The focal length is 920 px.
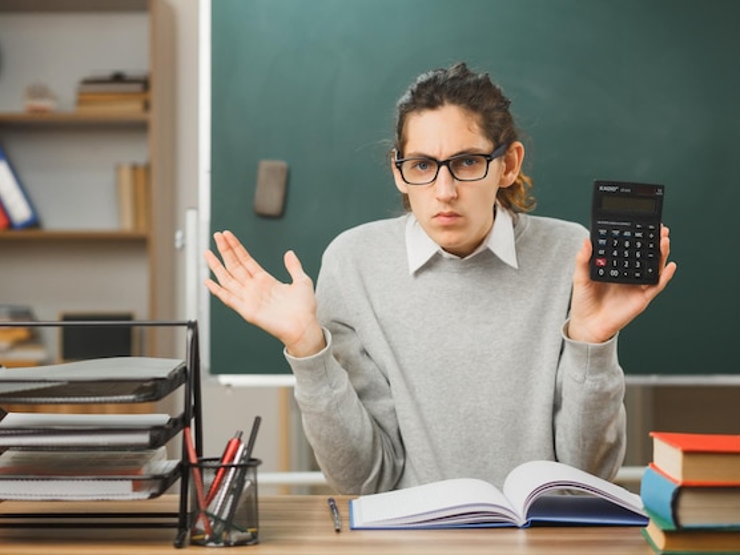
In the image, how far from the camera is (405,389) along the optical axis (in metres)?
1.63

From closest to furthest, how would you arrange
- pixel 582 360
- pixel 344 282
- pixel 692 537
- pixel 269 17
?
pixel 692 537 < pixel 582 360 < pixel 344 282 < pixel 269 17

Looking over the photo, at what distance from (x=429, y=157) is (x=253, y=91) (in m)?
1.18

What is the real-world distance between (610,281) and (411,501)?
408 millimetres

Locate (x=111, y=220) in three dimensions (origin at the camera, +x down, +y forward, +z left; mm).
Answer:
(-205, 3281, 925)

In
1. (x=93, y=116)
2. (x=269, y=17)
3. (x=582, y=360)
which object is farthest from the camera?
(x=93, y=116)

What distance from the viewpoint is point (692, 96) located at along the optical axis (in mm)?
2585

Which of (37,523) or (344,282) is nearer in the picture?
(37,523)

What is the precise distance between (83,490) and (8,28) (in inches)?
105

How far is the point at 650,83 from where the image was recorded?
2581 millimetres

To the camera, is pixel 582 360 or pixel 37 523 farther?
pixel 582 360

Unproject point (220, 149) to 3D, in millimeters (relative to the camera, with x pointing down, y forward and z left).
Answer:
(-360, 2583, 421)

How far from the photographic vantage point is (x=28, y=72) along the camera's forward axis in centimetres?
326

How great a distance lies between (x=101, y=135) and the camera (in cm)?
328

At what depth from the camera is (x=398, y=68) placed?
2558 millimetres

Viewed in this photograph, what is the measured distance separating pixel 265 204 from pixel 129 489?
1620 mm

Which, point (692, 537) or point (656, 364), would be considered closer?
point (692, 537)

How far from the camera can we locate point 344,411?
139cm

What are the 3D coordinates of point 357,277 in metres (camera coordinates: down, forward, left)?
(0.00, 1.72, 0.02)

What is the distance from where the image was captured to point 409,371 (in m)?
1.67

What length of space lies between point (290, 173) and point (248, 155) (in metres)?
0.13

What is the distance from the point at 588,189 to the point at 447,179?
117cm

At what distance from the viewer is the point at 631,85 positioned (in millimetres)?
2582
